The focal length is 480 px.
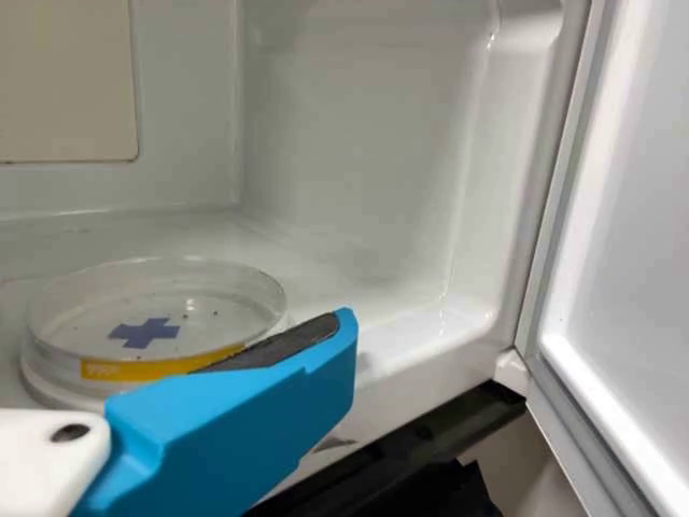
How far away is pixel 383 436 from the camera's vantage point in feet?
0.71

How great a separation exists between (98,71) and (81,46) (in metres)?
0.02

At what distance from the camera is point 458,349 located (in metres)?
0.23

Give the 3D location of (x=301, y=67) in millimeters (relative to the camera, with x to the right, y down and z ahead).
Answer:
(-28, -127, 324)

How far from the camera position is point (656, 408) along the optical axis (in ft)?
0.49

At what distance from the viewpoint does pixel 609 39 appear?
18.2 centimetres

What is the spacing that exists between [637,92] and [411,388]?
5.60 inches

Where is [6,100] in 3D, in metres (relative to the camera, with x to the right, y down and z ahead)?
(-0.211, -0.098, 0.303)

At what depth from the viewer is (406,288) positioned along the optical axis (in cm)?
27.4

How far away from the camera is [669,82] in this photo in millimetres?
158

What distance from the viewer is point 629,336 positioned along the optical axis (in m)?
0.17

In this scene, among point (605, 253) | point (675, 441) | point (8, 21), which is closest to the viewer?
point (675, 441)

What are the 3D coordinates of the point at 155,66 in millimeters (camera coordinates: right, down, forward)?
(-134, -136, 346)

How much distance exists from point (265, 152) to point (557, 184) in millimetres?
230

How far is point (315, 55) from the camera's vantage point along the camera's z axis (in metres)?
0.31

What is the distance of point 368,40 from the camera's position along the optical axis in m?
0.28

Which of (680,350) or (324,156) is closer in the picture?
(680,350)

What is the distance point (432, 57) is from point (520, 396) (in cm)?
17.7

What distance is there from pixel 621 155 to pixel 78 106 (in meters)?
0.32

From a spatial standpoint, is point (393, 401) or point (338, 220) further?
point (338, 220)

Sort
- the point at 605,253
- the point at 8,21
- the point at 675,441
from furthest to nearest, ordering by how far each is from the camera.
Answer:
the point at 8,21 → the point at 605,253 → the point at 675,441

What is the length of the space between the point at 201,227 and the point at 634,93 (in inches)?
10.91

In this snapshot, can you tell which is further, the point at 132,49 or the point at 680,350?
the point at 132,49
